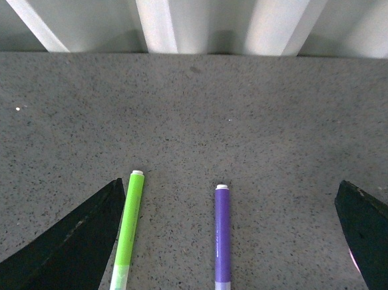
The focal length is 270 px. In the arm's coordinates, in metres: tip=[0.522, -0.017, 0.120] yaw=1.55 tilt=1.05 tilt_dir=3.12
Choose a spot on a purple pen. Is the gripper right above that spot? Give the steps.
Purple pen: at (222, 232)
Spot straight below the gripper: (208, 252)
Offset right in the picture: about 0.014 m
Offset up in the picture: about 0.019 m
Picture right, in the arm's axes = (cos(yaw), sin(yaw)) = (cos(1.55), sin(1.55)) = (0.021, 1.000)
Picture up, in the arm's axes = (-sin(yaw), cos(yaw)) = (-1.000, 0.021)
Move = offset right * picture right + offset up * picture up = 0.014 * (0.021, 1.000) + 0.019 * (-1.000, 0.021) = (-0.019, 0.014) m
Goal = tip + move = (0.522, -0.017) + (-0.019, 0.014) = (0.503, -0.003) m
Distance to move = sqrt((-0.019)^2 + 0.014^2) = 0.024 m
Lined up (within 0.02 m)? 0.024 >= 0.02, so no
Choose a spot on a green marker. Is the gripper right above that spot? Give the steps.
Green marker: at (128, 227)
Spot straight below the gripper: (208, 252)
Offset right in the picture: about -0.083 m
Offset up in the picture: about 0.021 m
Picture right, in the arm's axes = (cos(yaw), sin(yaw)) = (cos(1.55), sin(1.55)) = (0.021, 1.000)
Picture up, in the arm's axes = (-sin(yaw), cos(yaw)) = (-1.000, 0.021)
Move = offset right * picture right + offset up * picture up = -0.083 * (0.021, 1.000) + 0.021 * (-1.000, 0.021) = (-0.023, -0.083) m
Goal = tip + move = (0.522, -0.017) + (-0.023, -0.083) = (0.499, -0.100) m
Distance to move = sqrt((-0.023)^2 + (-0.083)^2) = 0.086 m
Lined up (within 0.02 m)? 0.086 >= 0.02, so no
